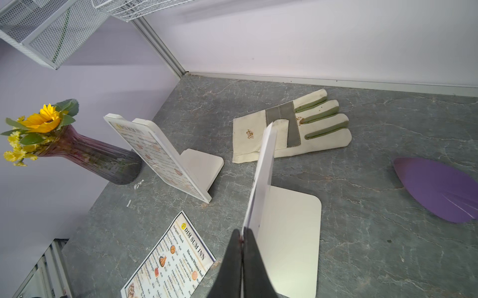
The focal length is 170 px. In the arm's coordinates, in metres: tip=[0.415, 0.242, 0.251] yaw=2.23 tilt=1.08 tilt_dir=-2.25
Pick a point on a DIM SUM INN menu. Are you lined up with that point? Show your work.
DIM SUM INN menu: at (171, 271)
Where the gripper would land if lowered vertically: (297, 252)
Error right in the picture ~ -0.259 m
Error up in the picture ~ -0.031 m
Picture right, in the arm's axes = (cos(yaw), sin(yaw)) = (cos(2.23), sin(2.23)) = (-0.612, 0.790)
Picture up, in the arm's axes = (-sin(yaw), cos(yaw)) = (-0.790, -0.612)
Move = error right * picture right + error up * picture up = -0.259 * (-0.612, 0.790) + (-0.031) * (-0.790, -0.612) = (0.183, -0.186) m
Target = tip + move = (0.415, 0.242) + (0.183, -0.186) = (0.598, 0.056) m
Distance to move = sqrt(0.183**2 + (-0.186)**2) = 0.261 m
Lined up (within 0.02 m)? 0.261 >= 0.02, so no
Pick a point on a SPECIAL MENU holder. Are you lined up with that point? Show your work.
SPECIAL MENU holder: at (188, 171)
Where the gripper would land if lowered vertically: (297, 252)
Error right in the picture ~ -0.161 m
Error up in the picture ~ 0.119 m
Picture right, in the arm's axes = (cos(yaw), sin(yaw)) = (cos(2.23), sin(2.23)) = (-0.612, 0.790)
Picture up, in the arm's axes = (-sin(yaw), cos(yaw)) = (-0.790, -0.612)
Move = error right * picture right + error up * picture up = -0.161 * (-0.612, 0.790) + 0.119 * (-0.790, -0.612) = (0.005, -0.200) m
Target = tip + move = (0.415, 0.242) + (0.005, -0.200) = (0.420, 0.042) m
Distance to move = sqrt(0.005**2 + (-0.200)**2) = 0.200 m
Lined up (within 0.02 m)? 0.200 >= 0.02, so no
